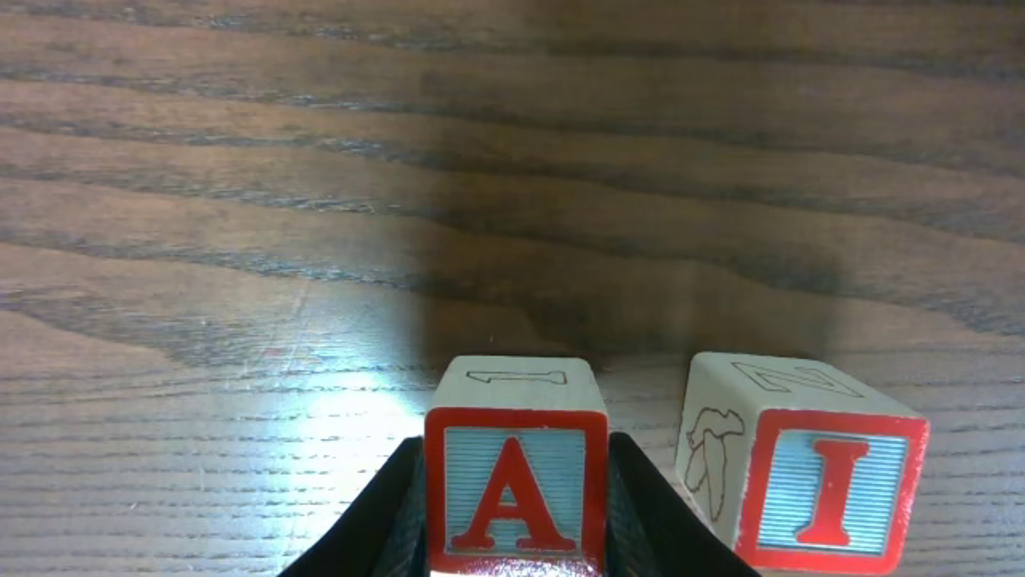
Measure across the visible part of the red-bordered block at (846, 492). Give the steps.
Physical span ≈ 2.8 cm
Edge pixels: (749, 485), (911, 498)
Span in the image = √((911 − 749)² + (498 − 485)²) = 163 px
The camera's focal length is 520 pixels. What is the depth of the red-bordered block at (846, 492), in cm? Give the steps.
Distance = focal length × physical span / span in the image = 520 × 2.8 / 163 = 8.9 cm
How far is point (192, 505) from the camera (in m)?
0.12
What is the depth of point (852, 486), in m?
0.09
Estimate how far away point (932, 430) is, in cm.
11.9
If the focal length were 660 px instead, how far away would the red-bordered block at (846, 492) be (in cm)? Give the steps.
Distance = focal length × physical span / span in the image = 660 × 2.8 / 163 = 11.3 cm
